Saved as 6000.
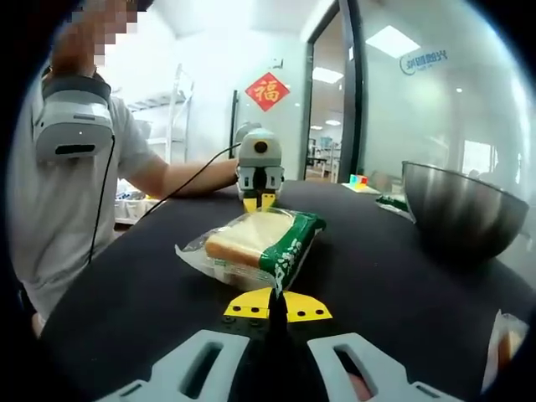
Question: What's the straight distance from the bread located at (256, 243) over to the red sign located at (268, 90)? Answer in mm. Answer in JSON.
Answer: {"estimate_mm": 1812}

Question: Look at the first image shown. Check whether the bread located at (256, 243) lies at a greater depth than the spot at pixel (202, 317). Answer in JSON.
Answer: {"estimate": true}

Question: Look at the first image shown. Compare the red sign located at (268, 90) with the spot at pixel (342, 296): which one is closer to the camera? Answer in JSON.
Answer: {"estimate": "spot at pixel (342, 296)"}

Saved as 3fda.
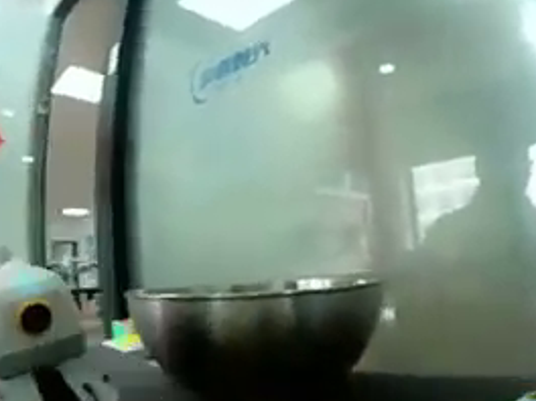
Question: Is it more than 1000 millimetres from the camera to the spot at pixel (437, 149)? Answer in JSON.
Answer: {"estimate": false}

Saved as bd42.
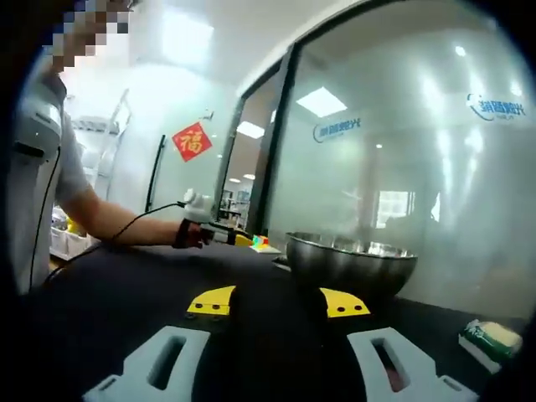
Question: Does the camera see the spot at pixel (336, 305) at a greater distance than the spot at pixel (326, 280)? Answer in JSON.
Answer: {"estimate": false}

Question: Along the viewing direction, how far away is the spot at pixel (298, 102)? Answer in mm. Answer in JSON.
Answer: {"estimate_mm": 869}

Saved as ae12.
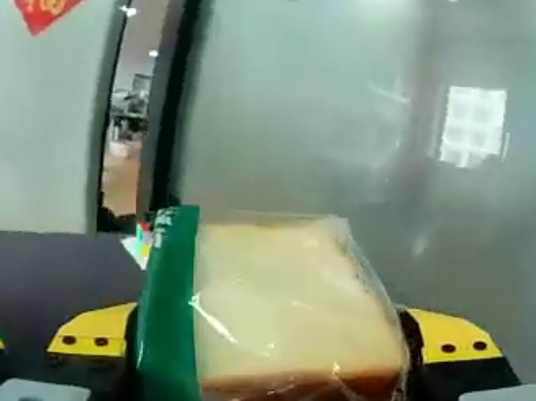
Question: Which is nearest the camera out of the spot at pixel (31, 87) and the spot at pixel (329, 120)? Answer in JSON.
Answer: {"estimate": "spot at pixel (329, 120)"}

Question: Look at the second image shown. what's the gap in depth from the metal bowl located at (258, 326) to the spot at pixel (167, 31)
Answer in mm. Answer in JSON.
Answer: {"estimate_mm": 668}

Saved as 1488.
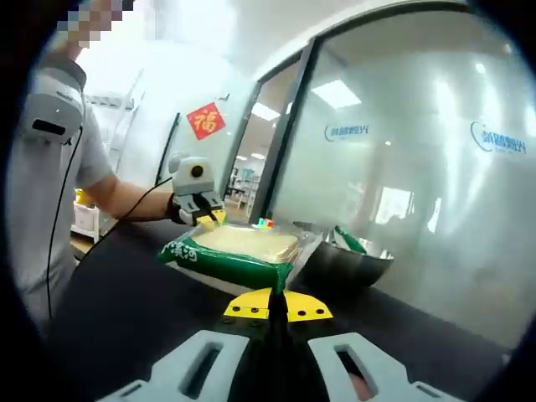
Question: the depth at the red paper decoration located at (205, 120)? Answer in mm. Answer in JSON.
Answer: {"estimate_mm": 1618}

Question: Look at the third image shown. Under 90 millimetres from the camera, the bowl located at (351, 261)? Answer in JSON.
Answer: {"estimate": false}

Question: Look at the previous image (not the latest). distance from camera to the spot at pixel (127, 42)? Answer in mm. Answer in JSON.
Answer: {"estimate_mm": 1447}

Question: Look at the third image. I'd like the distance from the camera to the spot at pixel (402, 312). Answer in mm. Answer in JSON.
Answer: {"estimate_mm": 245}

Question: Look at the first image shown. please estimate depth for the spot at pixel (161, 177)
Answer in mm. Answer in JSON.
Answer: {"estimate_mm": 343}

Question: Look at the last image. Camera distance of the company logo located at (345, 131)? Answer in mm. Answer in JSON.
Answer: {"estimate_mm": 679}

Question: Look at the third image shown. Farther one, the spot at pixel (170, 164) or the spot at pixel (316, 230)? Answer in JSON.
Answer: {"estimate": "spot at pixel (170, 164)"}

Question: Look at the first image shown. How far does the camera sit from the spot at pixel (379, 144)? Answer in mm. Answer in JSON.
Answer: {"estimate_mm": 632}

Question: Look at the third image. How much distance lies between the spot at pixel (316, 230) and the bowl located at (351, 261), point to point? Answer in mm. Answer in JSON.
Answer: {"estimate_mm": 433}

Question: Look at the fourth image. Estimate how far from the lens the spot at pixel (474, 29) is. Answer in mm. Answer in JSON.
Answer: {"estimate_mm": 271}

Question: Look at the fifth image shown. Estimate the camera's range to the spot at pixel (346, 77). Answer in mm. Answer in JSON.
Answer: {"estimate_mm": 702}

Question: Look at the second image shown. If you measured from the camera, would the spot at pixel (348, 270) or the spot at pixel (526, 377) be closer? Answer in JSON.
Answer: {"estimate": "spot at pixel (526, 377)"}

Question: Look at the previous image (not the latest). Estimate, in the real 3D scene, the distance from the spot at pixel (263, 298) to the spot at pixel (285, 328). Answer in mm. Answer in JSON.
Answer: {"estimate_mm": 10}

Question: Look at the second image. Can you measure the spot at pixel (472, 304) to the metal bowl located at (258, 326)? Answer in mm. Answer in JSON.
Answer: {"estimate_mm": 273}

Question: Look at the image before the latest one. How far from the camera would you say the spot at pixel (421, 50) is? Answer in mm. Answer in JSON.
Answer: {"estimate_mm": 320}

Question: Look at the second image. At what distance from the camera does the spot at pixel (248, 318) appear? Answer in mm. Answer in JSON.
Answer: {"estimate_mm": 336}

